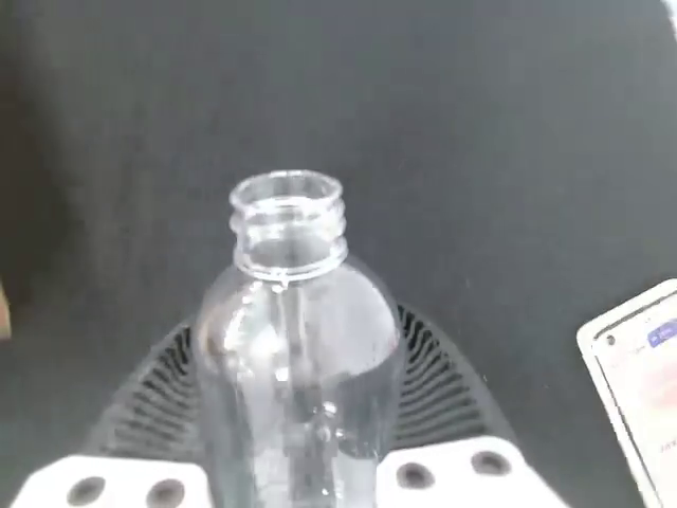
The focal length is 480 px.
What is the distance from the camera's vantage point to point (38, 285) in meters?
0.176

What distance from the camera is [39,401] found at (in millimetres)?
171

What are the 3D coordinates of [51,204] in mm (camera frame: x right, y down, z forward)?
(-106, -17, 181)

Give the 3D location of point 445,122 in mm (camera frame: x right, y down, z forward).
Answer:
(53, -60, 226)

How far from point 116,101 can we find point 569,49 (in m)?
0.220

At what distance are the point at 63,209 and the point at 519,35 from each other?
22.5cm

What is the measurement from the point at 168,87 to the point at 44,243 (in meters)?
0.078

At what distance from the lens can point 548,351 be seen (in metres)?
0.221

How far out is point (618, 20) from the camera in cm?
25.9

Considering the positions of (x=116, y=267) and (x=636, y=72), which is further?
(x=636, y=72)

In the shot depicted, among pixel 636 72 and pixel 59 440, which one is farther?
pixel 636 72

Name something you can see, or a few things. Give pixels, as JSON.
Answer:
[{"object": "uncapped clear bottle", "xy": [291, 319]}]

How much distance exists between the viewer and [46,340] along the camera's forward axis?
0.572 feet

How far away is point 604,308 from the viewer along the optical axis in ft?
0.754

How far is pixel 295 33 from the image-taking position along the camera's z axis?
215mm

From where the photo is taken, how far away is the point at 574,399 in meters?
0.220

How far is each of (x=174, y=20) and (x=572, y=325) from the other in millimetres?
223

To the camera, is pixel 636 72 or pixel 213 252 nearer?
pixel 213 252
